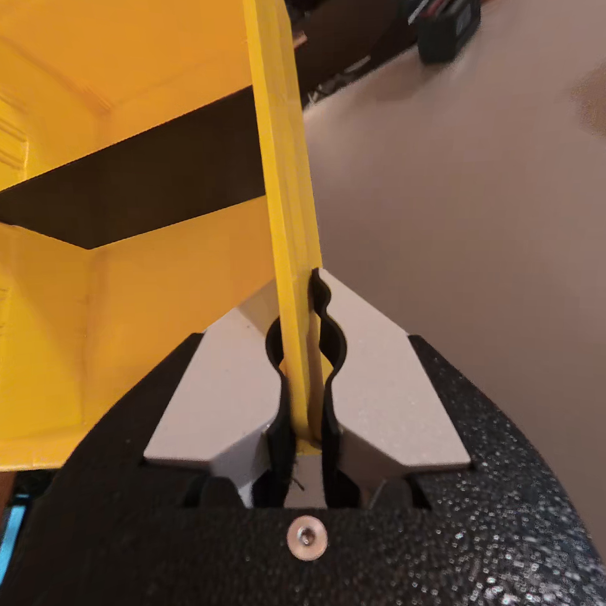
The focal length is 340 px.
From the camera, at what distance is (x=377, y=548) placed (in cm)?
4.8

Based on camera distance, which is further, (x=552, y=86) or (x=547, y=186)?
(x=552, y=86)

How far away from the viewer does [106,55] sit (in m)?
0.247

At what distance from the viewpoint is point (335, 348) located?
0.318 ft

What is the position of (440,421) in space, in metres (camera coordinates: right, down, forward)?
(0.029, 0.025, 0.071)

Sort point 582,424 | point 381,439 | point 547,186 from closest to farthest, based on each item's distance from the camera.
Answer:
point 381,439
point 582,424
point 547,186

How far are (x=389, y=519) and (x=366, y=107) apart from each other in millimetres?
498

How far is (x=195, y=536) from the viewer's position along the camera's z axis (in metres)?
0.049

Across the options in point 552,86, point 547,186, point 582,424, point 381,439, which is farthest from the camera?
point 552,86

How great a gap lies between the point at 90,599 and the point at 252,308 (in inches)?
2.85

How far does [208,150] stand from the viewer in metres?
0.178

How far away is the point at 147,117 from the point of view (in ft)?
0.874

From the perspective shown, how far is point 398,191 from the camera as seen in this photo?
0.353m

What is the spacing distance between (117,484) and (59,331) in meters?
0.221

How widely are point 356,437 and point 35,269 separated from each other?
0.253 m

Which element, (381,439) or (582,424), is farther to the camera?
(582,424)

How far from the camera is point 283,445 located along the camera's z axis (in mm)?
76

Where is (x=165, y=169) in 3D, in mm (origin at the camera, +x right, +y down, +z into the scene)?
(-76, -74, 188)

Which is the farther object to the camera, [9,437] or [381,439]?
[9,437]

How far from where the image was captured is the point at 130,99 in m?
0.276

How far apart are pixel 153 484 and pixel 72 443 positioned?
0.529ft

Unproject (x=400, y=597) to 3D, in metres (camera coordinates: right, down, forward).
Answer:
(0.013, 0.039, 0.044)

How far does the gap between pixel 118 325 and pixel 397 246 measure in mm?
243
